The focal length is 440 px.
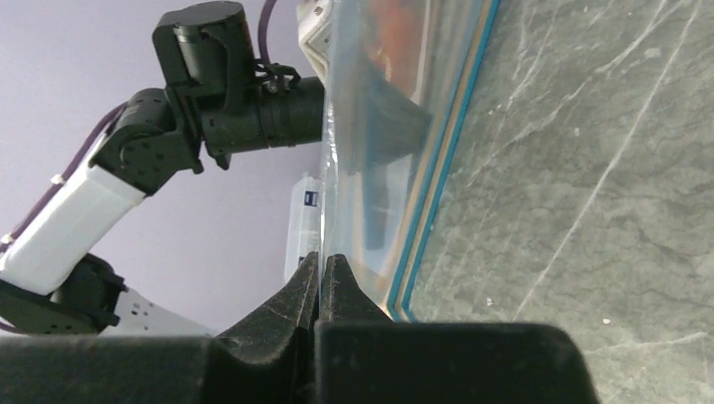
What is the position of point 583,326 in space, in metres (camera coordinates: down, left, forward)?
(0.068, -0.123, 0.238)

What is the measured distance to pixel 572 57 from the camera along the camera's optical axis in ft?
0.893

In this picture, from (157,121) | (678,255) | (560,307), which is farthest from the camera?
(157,121)

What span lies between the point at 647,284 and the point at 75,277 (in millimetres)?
525

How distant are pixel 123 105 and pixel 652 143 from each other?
0.404 metres

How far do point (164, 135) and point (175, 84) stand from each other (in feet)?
0.136

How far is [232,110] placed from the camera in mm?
350

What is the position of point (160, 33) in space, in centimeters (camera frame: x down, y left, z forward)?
(-12.2, 14.3, 31.2)

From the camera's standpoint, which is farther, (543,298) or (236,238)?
(236,238)

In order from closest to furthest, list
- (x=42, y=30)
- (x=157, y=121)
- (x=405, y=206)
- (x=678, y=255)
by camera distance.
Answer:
(x=678, y=255) → (x=157, y=121) → (x=405, y=206) → (x=42, y=30)

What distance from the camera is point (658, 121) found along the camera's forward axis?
0.213 m

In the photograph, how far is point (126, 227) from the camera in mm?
824

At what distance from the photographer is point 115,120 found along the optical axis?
0.368m

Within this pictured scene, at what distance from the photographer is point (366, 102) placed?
375 mm

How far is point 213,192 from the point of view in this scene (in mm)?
862

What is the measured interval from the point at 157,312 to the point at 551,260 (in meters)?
0.476

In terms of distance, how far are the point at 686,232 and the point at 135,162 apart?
1.212ft

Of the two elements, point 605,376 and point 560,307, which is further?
point 560,307

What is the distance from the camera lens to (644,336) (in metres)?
0.205

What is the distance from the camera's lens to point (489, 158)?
1.111ft

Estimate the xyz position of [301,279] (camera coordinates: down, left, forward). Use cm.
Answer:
(2.0, 1.5, 11.3)

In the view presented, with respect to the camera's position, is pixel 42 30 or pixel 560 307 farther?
pixel 42 30
